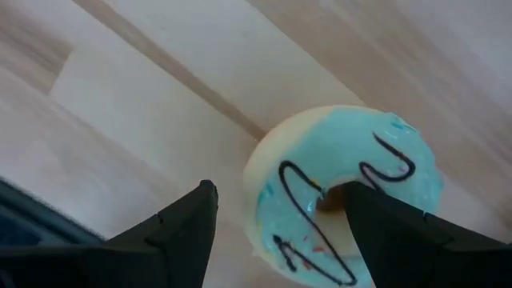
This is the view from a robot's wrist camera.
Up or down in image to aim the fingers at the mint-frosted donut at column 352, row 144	Up
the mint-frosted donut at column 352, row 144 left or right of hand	Right
